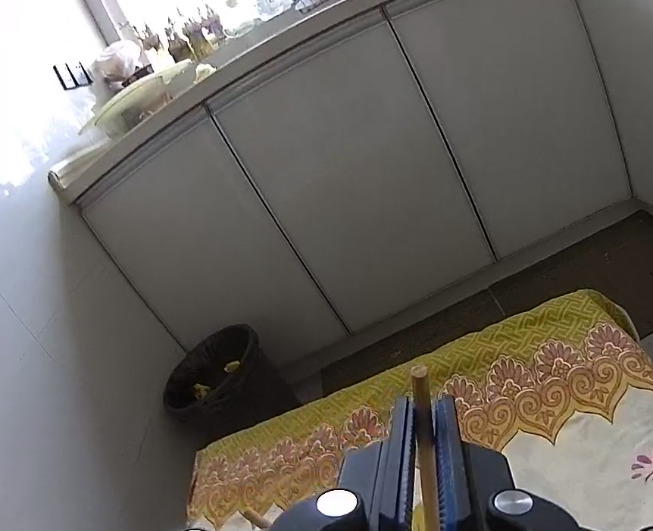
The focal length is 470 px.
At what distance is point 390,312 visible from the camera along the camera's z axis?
1.138 m

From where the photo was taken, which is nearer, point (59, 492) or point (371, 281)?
point (59, 492)

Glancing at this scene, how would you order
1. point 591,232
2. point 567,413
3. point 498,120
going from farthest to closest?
point 591,232 → point 498,120 → point 567,413

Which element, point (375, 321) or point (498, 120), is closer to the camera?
point (498, 120)

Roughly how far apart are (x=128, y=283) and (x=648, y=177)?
4.153 feet

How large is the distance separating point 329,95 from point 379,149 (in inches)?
6.24

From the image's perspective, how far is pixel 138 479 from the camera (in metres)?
0.785

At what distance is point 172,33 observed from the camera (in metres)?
1.351

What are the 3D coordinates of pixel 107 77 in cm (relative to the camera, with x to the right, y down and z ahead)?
(-75.2, -61.8, 134.6)

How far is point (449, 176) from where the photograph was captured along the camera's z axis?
0.984 m

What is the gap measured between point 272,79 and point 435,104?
0.340m

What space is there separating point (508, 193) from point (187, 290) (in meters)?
0.788

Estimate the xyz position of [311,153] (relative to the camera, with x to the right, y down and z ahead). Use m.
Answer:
(-0.036, -0.233, 0.962)

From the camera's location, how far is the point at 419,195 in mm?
1003

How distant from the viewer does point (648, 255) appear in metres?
0.911

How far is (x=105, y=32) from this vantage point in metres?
1.418

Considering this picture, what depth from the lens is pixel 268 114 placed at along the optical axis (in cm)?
92.3

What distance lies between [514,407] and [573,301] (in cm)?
16.8

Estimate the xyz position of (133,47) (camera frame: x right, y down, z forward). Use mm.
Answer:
(-678, -723, 1355)

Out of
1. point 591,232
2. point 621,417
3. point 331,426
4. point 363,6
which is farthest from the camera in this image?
point 591,232

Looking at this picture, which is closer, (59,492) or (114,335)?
(59,492)

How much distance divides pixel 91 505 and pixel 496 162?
105.7 centimetres

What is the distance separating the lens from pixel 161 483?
2.746ft
